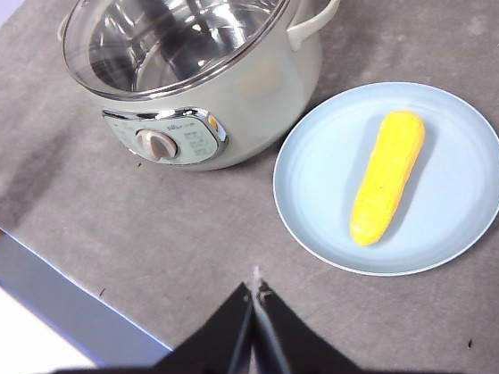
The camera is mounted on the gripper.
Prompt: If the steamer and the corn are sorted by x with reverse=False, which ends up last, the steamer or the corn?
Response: The corn

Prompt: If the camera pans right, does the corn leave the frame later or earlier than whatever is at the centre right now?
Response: Later

